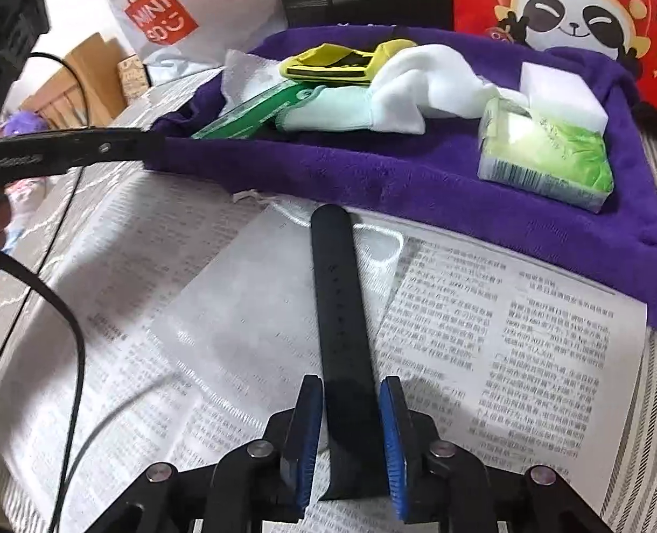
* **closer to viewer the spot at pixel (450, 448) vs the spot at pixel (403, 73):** The spot at pixel (450, 448).
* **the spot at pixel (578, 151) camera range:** 12.9 centimetres.
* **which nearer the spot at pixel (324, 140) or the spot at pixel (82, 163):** The spot at pixel (82, 163).
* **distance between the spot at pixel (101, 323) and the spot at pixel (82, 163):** 9.8 centimetres.
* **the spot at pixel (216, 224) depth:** 18.8 centimetres.
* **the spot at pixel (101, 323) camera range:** 17.1 centimetres.
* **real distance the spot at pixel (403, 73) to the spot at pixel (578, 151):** 10.6 centimetres.
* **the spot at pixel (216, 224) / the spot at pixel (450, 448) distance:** 16.9 centimetres.
